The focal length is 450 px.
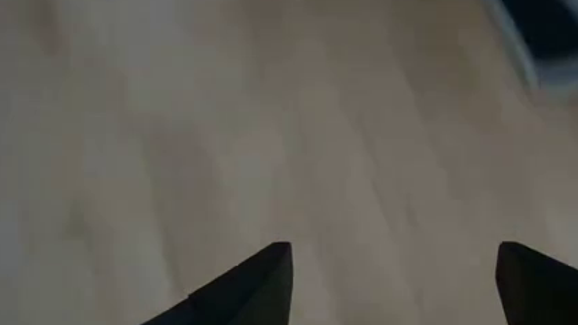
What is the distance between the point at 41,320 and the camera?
29.0cm

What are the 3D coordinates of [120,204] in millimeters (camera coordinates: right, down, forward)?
(-109, 28, 309)

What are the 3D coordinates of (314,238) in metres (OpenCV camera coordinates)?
(0.016, 0.047, 0.271)

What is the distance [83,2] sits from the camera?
15.30 inches

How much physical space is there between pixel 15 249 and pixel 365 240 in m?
0.23

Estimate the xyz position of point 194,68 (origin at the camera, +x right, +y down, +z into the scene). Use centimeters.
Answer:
(-6.6, -6.8, 33.9)

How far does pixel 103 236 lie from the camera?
0.30 m

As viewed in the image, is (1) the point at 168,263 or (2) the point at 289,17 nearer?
(1) the point at 168,263

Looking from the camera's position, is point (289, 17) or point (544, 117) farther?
point (289, 17)

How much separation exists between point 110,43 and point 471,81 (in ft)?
0.88

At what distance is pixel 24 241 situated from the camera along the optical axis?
1.030 ft

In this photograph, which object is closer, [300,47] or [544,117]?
[544,117]

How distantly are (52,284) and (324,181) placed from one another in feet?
0.59

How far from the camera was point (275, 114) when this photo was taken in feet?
1.02

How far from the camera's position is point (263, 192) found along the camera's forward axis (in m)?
0.29

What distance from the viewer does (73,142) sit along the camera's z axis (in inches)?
13.24

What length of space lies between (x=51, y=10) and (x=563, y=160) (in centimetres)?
40.0

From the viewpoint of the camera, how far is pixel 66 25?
38.2 centimetres

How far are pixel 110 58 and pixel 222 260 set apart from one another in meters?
0.18

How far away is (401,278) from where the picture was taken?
0.820 feet

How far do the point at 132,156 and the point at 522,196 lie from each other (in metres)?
0.26
